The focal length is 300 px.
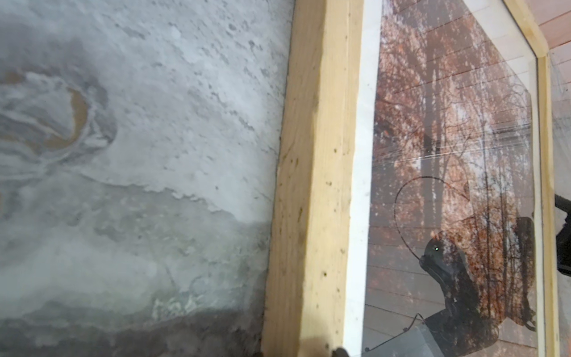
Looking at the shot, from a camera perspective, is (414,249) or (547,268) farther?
(547,268)

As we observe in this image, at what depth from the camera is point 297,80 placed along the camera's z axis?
115 millimetres

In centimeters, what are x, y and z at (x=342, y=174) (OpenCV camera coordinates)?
(2.0, -0.1, 10.5)

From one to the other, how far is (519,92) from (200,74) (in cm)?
31.3

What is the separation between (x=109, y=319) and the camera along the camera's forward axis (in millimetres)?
77

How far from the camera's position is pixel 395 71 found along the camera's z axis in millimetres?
156

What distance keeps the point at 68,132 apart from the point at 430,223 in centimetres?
16.5

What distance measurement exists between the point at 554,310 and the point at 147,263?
38.0 cm

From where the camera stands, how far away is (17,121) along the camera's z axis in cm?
7.2

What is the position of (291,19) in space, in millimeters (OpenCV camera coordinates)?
(3, -60, 127)

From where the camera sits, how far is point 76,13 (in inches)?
3.20

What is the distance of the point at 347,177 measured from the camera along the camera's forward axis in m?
0.11

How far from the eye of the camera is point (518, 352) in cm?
22.9

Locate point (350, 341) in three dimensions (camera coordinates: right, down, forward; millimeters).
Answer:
(27, 64, 120)

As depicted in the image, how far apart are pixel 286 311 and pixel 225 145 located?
54 millimetres

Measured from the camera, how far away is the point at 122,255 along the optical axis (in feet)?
0.27

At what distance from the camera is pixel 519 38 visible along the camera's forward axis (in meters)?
0.29

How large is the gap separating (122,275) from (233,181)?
0.134 feet

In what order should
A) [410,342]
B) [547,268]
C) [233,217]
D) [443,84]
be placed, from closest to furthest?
[233,217], [410,342], [443,84], [547,268]

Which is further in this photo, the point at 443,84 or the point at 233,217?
the point at 443,84

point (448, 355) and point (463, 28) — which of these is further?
point (463, 28)

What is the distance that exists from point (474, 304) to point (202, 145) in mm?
197

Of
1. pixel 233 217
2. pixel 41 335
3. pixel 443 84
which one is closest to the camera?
pixel 41 335
